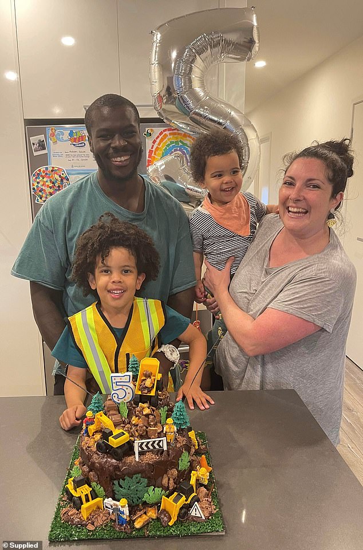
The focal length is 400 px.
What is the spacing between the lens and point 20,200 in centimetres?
237

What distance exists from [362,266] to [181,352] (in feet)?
7.63

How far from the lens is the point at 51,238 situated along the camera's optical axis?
129 centimetres

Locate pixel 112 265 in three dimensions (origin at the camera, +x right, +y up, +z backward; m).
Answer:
(-0.20, 0.03, -1.17)

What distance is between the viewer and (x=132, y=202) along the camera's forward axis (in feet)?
4.37

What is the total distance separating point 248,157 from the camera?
5.57ft

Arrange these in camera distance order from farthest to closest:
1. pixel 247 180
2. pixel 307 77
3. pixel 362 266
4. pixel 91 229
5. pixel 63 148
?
pixel 307 77, pixel 362 266, pixel 63 148, pixel 247 180, pixel 91 229

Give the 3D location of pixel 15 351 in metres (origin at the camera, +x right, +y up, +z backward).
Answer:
(-1.04, -0.48, -2.53)

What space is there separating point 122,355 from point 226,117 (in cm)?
107

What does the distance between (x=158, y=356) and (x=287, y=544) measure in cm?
65

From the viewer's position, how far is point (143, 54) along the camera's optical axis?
87.5 inches

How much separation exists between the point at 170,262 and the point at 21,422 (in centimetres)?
67

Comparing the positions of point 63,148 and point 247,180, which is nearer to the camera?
point 247,180

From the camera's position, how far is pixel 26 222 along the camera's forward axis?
7.88 feet

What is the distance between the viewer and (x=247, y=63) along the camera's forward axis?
4055 mm

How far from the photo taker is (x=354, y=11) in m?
2.87

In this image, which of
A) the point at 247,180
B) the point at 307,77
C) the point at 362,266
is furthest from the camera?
the point at 307,77

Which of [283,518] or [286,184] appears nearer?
[283,518]

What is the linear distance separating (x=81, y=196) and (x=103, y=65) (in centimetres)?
129

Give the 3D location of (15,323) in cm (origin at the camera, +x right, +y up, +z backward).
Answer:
(-103, -30, -250)

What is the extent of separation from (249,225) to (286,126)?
4.12 meters

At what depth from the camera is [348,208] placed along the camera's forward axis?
354 cm

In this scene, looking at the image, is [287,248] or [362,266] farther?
[362,266]
